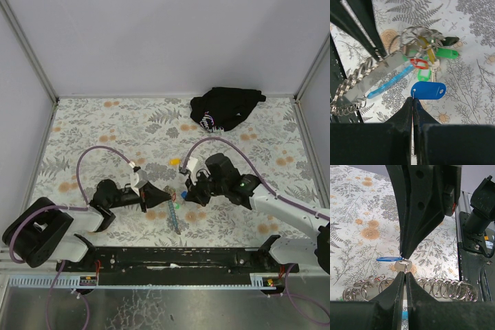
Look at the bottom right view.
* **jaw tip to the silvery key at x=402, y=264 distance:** 51 mm
